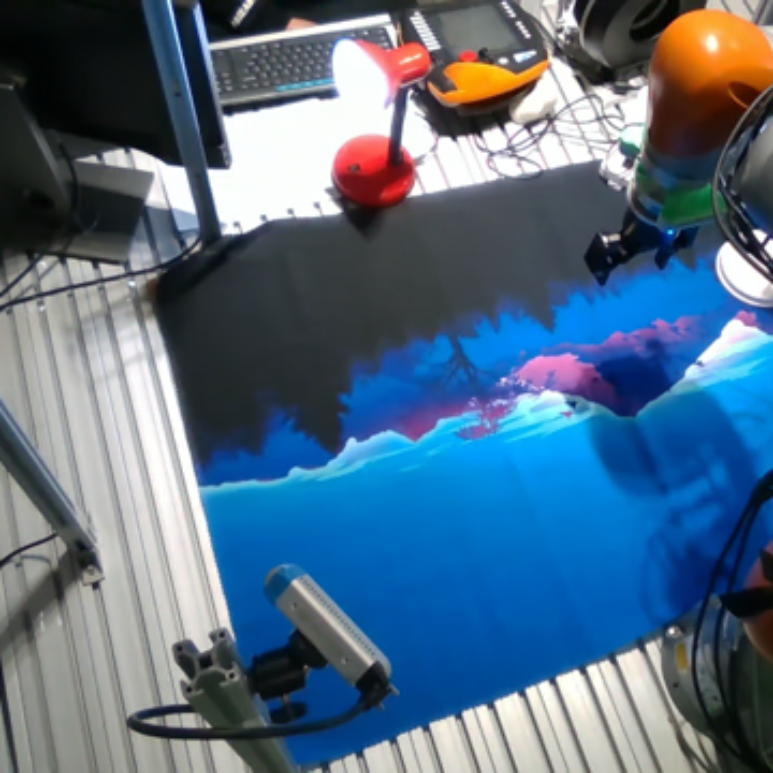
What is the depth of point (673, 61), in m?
0.97
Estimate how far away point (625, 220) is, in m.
1.23
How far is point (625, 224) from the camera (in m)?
1.23
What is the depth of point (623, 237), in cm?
124.1
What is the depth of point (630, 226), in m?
1.22
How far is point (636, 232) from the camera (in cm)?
121.5
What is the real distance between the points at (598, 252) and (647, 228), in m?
0.08
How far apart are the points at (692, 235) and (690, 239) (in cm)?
1.0
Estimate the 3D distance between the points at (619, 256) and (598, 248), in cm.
3.4
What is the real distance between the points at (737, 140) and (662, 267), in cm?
33.3
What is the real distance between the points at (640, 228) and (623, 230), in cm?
3.7
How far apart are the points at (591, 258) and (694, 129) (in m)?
0.30
